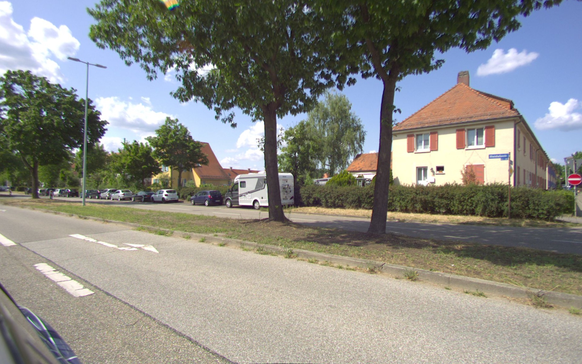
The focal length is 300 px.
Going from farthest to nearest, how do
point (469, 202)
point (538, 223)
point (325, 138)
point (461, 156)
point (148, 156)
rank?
point (148, 156) > point (325, 138) > point (461, 156) > point (469, 202) > point (538, 223)

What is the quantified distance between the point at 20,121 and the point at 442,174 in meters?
37.1

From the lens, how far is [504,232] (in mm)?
10830

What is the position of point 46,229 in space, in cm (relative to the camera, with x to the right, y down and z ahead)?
(-879, 171, 1109)

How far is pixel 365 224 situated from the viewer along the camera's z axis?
1355 cm

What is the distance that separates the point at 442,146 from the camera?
2363cm

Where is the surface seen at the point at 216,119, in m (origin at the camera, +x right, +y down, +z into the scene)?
(-2.86, -2.43, 12.33)

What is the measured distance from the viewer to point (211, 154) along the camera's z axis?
209 feet

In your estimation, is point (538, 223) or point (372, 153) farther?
point (372, 153)

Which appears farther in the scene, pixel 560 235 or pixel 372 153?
pixel 372 153

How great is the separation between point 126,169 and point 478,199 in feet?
140

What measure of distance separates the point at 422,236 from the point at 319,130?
88.3ft

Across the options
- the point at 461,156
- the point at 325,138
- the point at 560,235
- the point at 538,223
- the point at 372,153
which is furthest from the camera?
the point at 325,138

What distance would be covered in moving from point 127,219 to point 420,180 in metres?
21.9

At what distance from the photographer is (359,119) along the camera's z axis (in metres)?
36.0

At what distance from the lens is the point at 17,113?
30.3 m

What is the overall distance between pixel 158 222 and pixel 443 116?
22550 mm

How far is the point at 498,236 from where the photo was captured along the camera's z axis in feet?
31.8

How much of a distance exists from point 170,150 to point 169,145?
39.8 inches

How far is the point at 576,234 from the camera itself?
33.7 ft

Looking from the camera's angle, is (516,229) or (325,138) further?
(325,138)

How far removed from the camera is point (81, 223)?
13.1 m

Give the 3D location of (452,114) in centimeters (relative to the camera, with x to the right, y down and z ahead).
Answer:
(1301, -510, 2376)
